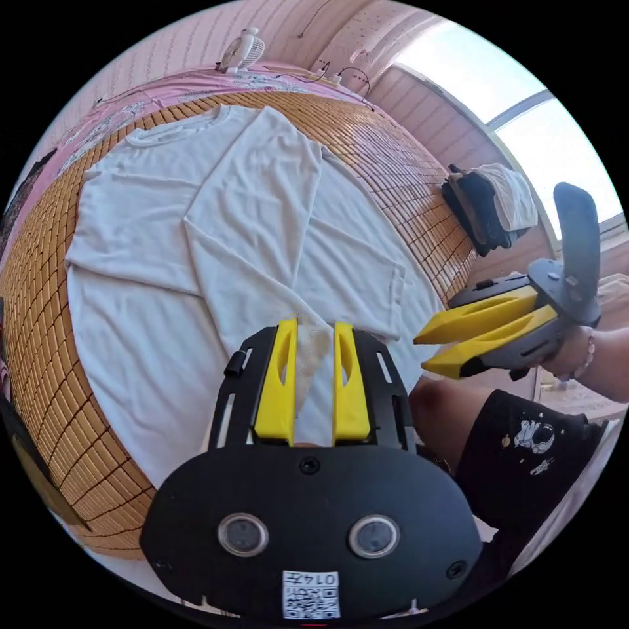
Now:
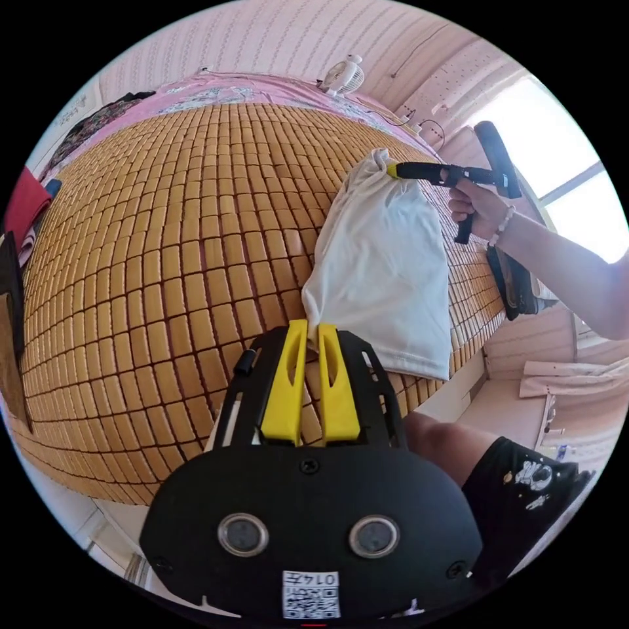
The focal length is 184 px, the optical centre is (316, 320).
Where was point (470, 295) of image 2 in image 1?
[433, 248]
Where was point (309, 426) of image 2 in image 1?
hidden
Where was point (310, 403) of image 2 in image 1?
hidden
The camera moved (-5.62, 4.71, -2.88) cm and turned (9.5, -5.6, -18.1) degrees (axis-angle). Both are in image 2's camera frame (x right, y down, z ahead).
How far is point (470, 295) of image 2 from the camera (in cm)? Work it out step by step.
Same point in image 1: (433, 248)
Lens distortion: too large to triangulate
Depth ≈ 33.7 cm
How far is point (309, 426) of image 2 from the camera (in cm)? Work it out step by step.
Same point in image 1: hidden, so can't triangulate
Depth ≈ 16.8 cm
